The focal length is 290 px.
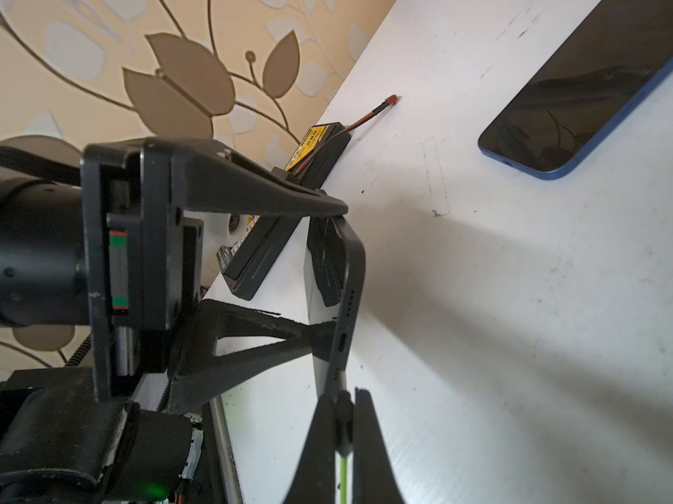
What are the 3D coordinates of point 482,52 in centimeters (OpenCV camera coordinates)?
(13.6, -17.4, 26.5)

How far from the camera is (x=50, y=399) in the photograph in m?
0.199

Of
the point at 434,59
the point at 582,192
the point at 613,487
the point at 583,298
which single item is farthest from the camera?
the point at 434,59

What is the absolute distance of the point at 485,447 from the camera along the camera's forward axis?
0.440ft

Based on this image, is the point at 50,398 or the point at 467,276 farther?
the point at 50,398

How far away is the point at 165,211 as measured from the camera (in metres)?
0.107

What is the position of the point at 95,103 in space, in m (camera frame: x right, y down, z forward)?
(-0.347, -0.199, 0.411)

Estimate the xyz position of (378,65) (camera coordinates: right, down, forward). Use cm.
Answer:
(6.2, -25.7, 42.1)

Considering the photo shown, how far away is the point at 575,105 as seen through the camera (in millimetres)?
171

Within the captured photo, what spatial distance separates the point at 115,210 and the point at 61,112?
450mm

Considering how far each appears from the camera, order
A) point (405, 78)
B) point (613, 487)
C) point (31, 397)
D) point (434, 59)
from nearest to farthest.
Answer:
point (613, 487), point (31, 397), point (434, 59), point (405, 78)

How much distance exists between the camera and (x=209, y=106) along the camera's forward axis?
1.569 ft

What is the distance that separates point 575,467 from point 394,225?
0.168 m

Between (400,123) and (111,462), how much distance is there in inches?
14.49

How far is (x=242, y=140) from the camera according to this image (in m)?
0.521

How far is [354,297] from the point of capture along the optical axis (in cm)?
12.5

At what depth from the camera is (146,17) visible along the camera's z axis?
40.5 centimetres

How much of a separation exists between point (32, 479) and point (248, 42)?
0.544 metres

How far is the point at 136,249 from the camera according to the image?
0.110m

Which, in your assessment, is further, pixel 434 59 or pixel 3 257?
pixel 434 59

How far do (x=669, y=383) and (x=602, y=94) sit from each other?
14.5cm

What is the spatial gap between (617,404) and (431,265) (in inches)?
4.20

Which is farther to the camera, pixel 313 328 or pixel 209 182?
pixel 313 328
